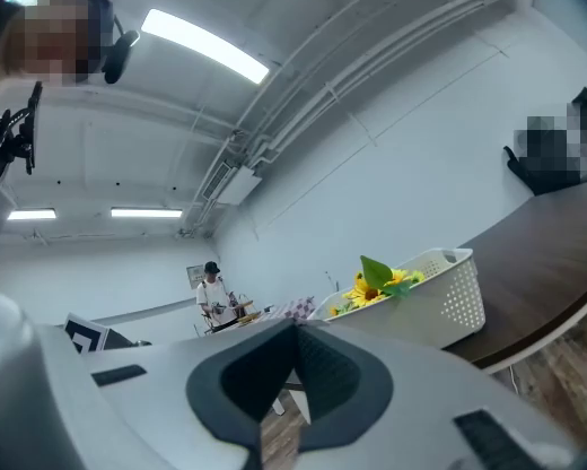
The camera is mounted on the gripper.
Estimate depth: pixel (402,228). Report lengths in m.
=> 1.72m
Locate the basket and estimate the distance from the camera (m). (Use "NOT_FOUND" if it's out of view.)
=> (446,301), 0.21m
